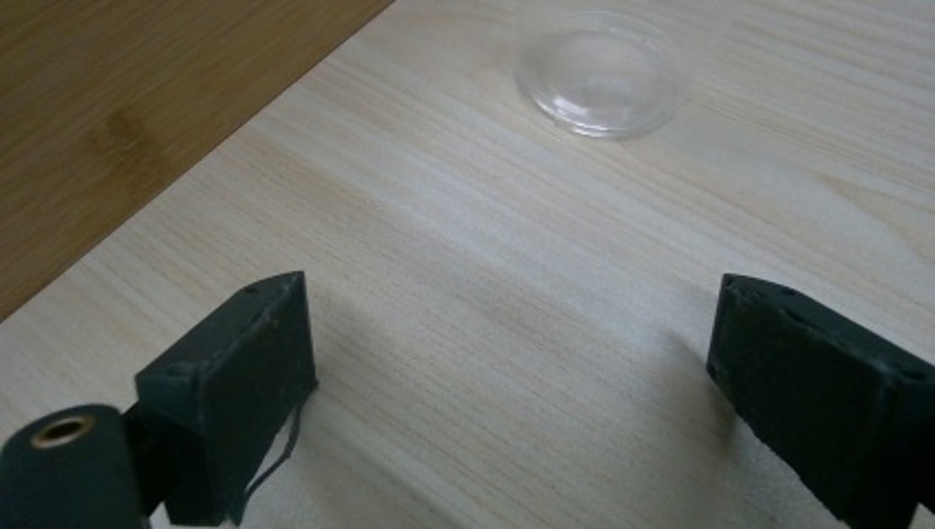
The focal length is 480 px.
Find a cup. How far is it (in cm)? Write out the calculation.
Location: (611, 56)
Edges: (517, 68), (697, 68)
Apparent span = 697 - 517 = 180 px
True span ≈ 5.5 cm
Distance from the camera = focal length * true span / apparent span = 480 * 5.5 / 180 = 14.7 cm
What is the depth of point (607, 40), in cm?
14.5
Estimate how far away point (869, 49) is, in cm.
14.9
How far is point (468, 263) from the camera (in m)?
0.113
